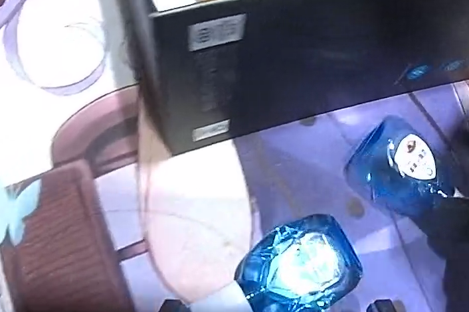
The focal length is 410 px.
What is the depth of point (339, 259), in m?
0.128
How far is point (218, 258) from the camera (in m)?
0.138
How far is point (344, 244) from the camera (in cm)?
13.1
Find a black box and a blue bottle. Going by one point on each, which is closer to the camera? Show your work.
Black box: pixel (234, 66), depth ≈ 10.5 cm
Blue bottle: pixel (393, 167), depth ≈ 14.0 cm
Compare the depths: 10.5 < 14.0
Closer to the camera: black box
